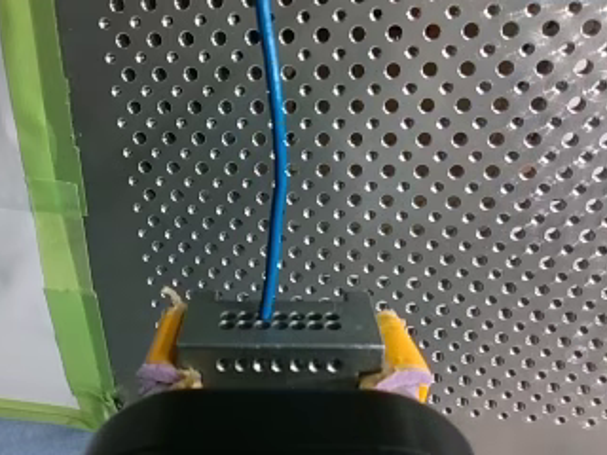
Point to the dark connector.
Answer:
[277,347]

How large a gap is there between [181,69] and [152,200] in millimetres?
93

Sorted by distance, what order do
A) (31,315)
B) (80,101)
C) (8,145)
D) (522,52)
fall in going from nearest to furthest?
1. (522,52)
2. (80,101)
3. (8,145)
4. (31,315)

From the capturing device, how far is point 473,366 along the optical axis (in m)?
0.41

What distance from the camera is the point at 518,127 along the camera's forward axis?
0.34 metres

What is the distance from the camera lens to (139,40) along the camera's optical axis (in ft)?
1.13

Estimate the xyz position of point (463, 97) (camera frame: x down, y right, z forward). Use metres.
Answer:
(-0.074, 0.091, 0.333)

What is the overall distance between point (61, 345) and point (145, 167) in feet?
0.61

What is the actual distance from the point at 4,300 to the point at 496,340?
380 mm

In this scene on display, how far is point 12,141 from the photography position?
0.39m

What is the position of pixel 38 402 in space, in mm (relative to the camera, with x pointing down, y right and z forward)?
(160, -241, 507)

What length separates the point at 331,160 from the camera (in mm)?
360

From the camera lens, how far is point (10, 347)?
47.6cm

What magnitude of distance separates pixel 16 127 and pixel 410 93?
0.856ft

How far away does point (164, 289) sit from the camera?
1.379ft

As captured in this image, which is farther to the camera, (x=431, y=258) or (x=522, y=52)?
(x=431, y=258)

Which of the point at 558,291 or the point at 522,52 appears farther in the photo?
the point at 558,291

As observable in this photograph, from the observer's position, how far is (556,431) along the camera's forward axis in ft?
1.40

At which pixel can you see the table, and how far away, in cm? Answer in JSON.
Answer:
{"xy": [477, 190], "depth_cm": 35.6}
